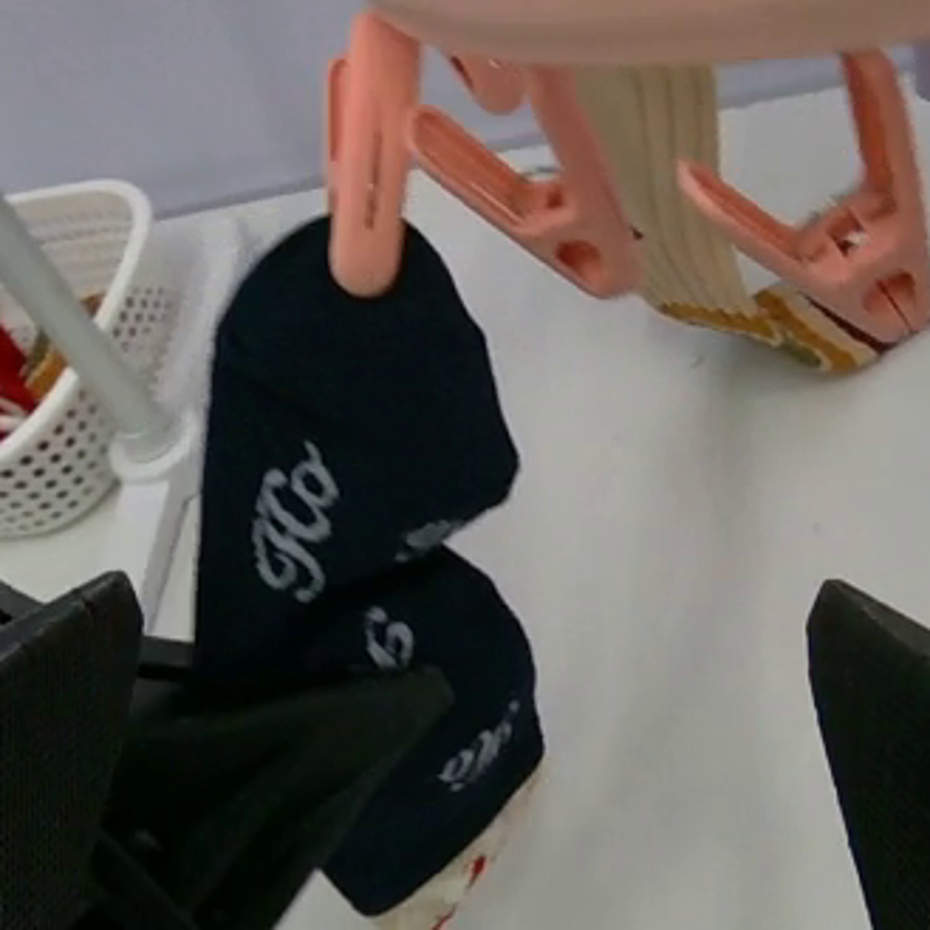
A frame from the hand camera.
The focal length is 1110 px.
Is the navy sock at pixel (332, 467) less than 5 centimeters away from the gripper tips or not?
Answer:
No.
